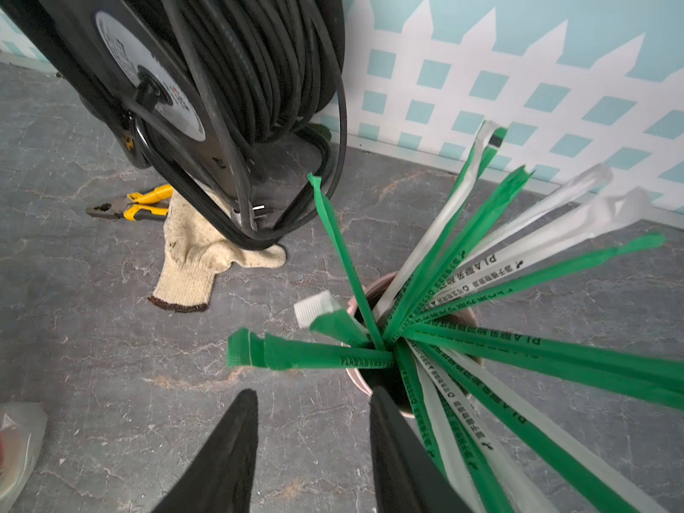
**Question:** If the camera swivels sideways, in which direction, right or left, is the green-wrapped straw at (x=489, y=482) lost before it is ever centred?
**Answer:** Left

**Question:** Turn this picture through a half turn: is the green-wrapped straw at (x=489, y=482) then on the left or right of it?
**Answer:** Left

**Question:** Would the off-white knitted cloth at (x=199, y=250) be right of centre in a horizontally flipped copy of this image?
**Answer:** Yes

